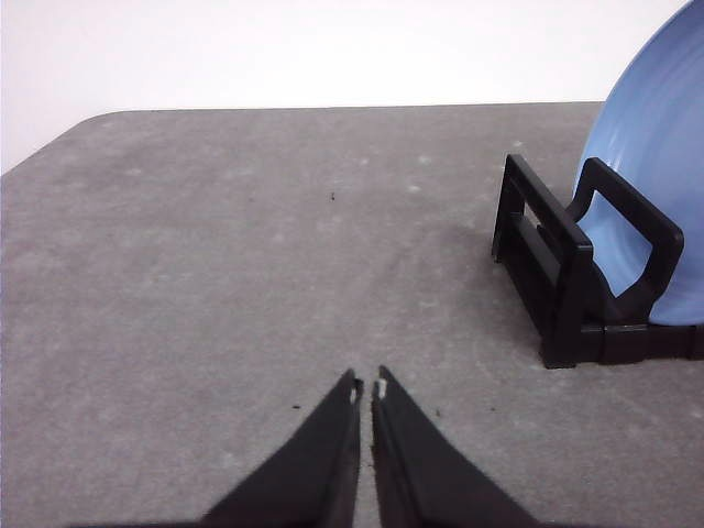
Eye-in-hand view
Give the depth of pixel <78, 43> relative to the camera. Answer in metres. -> 0.649 m.
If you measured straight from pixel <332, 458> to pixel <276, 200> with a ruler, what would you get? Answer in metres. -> 0.393 m.
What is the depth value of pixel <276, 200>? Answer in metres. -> 0.457 m.
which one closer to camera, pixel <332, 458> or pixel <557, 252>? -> Pixel <332, 458>.
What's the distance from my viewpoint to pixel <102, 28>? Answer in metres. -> 0.640 m.
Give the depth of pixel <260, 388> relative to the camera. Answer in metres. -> 0.269 m.
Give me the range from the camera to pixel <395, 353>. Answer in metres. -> 0.289 m.
